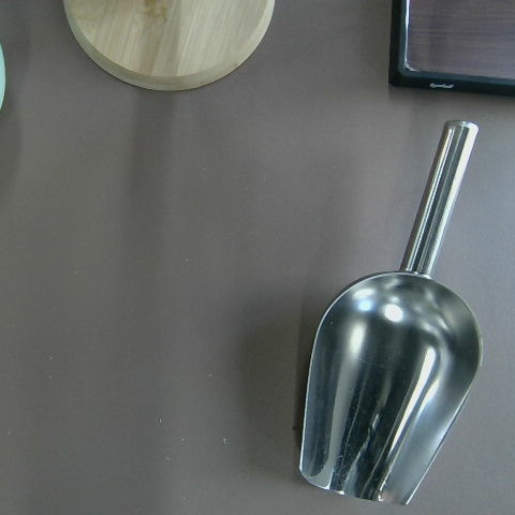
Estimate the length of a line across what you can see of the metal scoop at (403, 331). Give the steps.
Real span ≈ 23.6 cm
Edge pixels: (345, 494), (477, 126)
Span in pixels = √((477 − 345)² + (494 − 126)²) = 391 px
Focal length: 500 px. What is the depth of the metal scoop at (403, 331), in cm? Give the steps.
Distance = focal length × real span ÷ span in pixels = 500 × 23.6 ÷ 391 = 30.2 cm
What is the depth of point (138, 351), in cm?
32.9
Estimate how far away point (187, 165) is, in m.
0.343
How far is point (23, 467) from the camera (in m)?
0.320
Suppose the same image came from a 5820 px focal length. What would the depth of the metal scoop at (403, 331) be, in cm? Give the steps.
Distance = focal length × real span ÷ span in pixels = 5820 × 23.6 ÷ 391 = 351.3 cm
